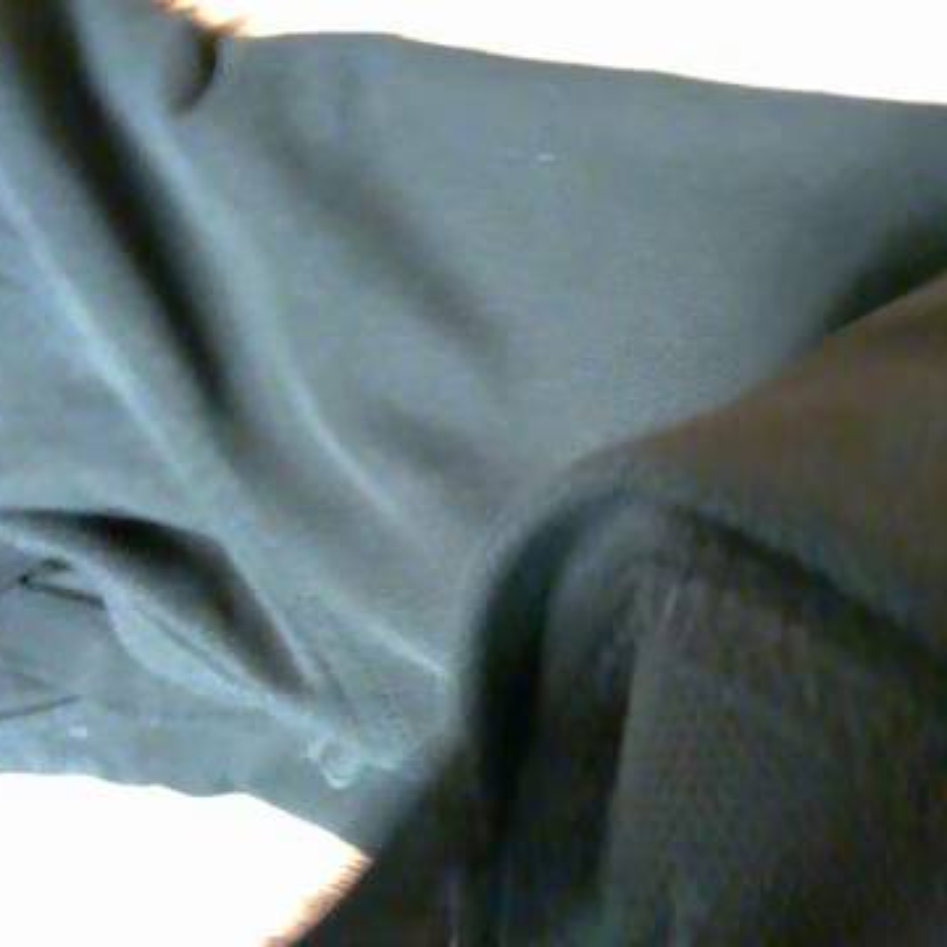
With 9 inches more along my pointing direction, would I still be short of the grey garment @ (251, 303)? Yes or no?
No.
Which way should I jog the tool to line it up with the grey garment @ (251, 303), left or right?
left
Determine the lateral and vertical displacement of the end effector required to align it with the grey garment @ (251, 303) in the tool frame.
2.4 inches to the left, 1.2 inches up.
